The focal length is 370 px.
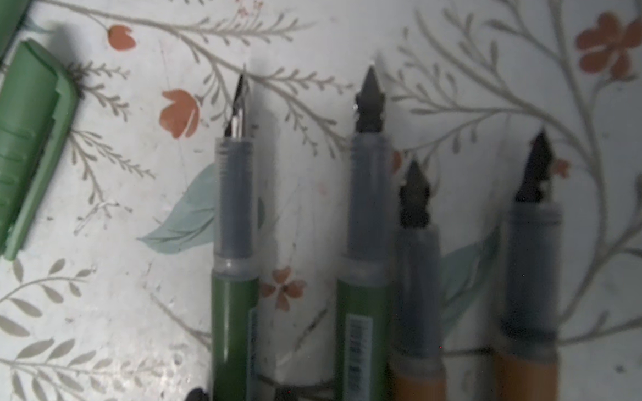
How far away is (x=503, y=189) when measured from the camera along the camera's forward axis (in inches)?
3.74

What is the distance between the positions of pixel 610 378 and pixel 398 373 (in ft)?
0.16

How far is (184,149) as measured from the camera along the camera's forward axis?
9.1 cm

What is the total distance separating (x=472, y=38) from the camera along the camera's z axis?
92mm

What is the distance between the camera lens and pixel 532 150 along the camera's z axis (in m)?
0.09

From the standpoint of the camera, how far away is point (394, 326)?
89mm

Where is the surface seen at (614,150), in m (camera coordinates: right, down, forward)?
(0.062, -0.010, 0.095)

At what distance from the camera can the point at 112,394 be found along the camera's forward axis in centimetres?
9.5

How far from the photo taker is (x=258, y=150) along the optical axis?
3.57 inches

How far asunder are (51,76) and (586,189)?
0.13 m

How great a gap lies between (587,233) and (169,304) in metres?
0.10

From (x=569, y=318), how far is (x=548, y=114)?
43 millimetres

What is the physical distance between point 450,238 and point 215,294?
5.7cm

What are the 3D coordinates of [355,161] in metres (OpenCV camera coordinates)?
(0.007, -0.008, 0.086)

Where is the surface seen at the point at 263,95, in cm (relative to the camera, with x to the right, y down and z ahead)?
(-1.5, -2.4, 9.1)

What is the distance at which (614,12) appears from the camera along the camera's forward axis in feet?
0.30

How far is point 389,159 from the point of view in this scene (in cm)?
8.5
